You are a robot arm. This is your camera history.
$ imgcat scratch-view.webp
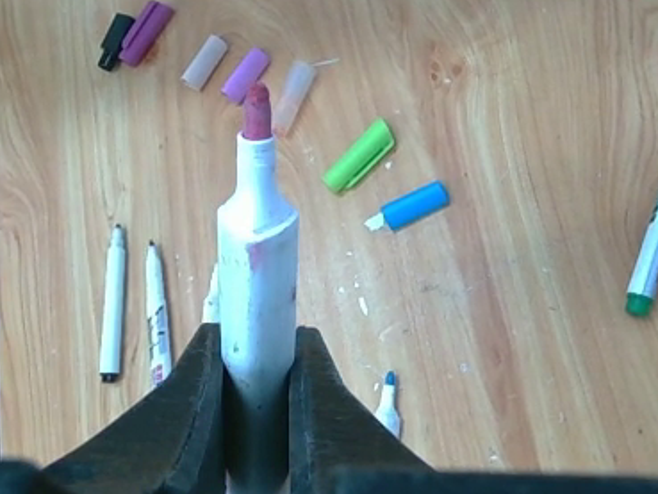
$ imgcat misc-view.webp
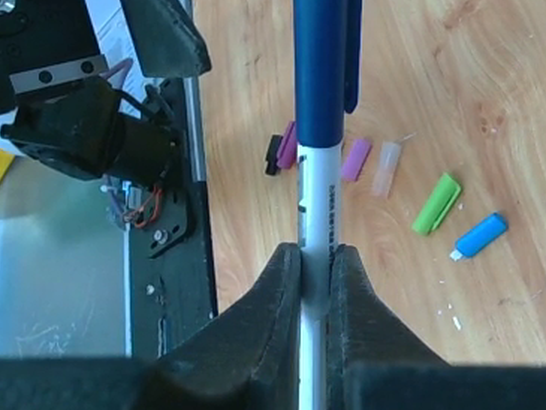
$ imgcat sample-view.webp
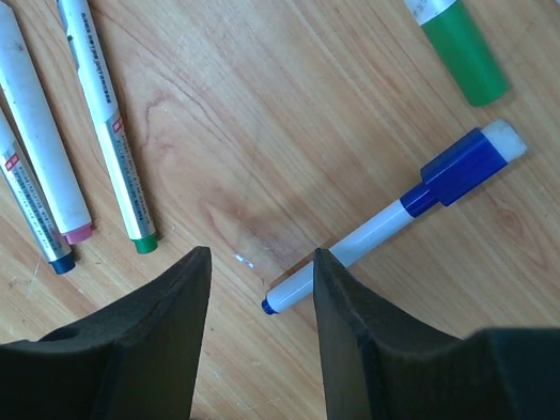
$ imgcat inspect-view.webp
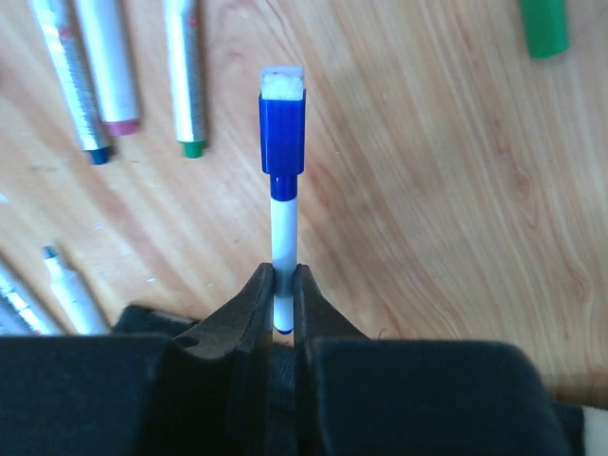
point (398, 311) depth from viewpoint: 19.3 cm
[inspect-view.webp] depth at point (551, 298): 17.7 cm
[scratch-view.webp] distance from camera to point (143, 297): 36.3 cm
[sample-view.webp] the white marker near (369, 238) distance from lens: 14.8 cm
